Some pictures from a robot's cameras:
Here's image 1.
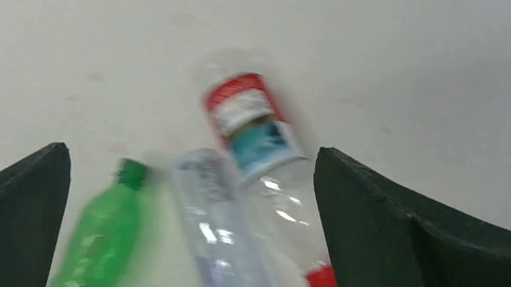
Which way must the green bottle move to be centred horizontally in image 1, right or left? right
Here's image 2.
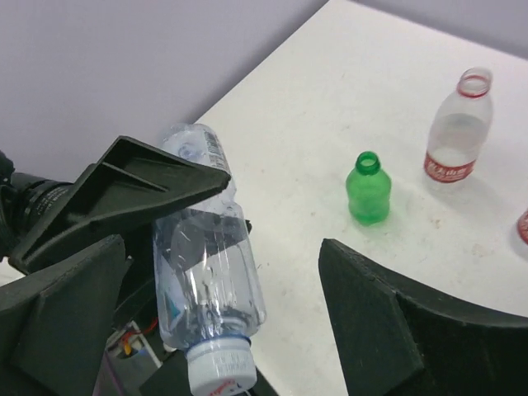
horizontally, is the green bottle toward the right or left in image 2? right
